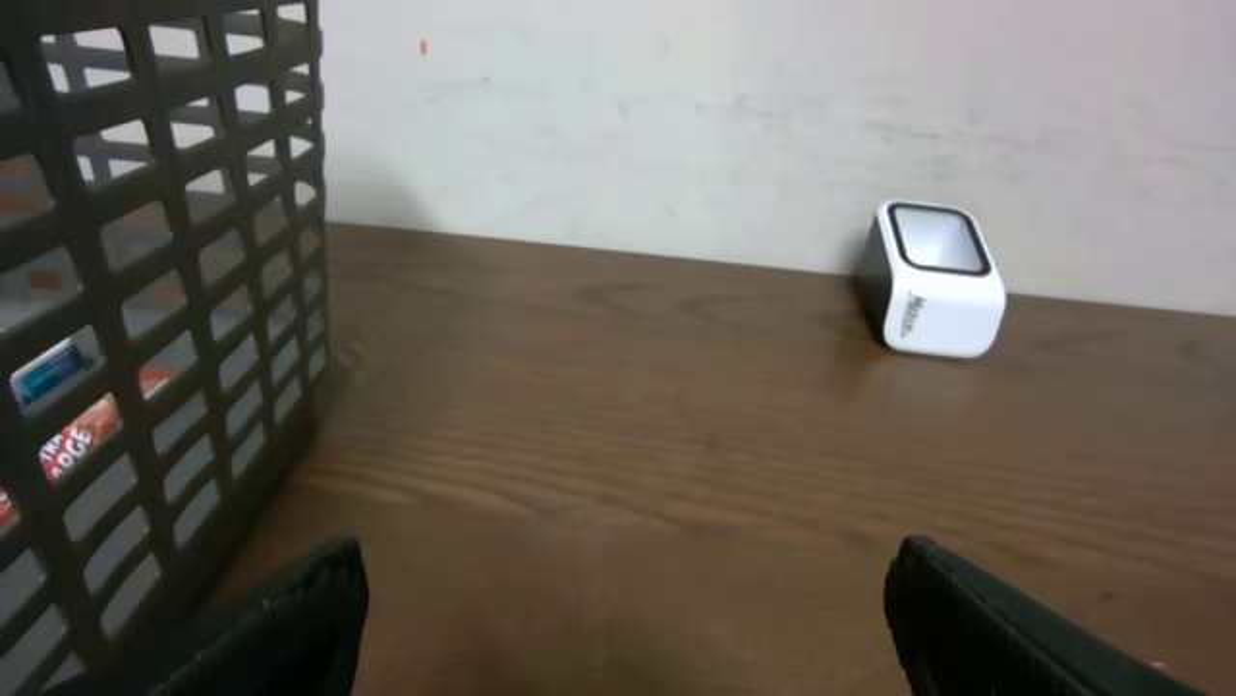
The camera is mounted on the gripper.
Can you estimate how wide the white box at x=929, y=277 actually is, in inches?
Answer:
4.6
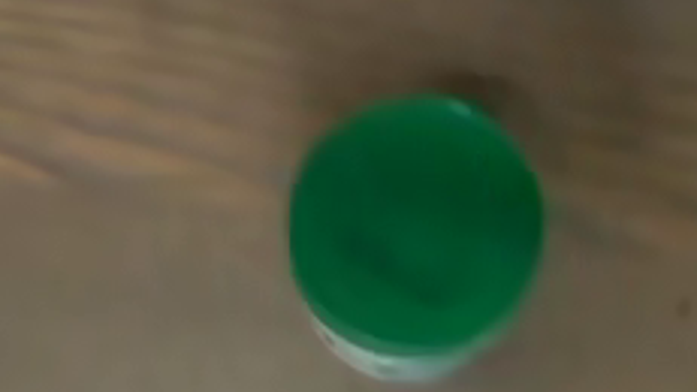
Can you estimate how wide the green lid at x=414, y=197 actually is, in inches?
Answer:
2.5
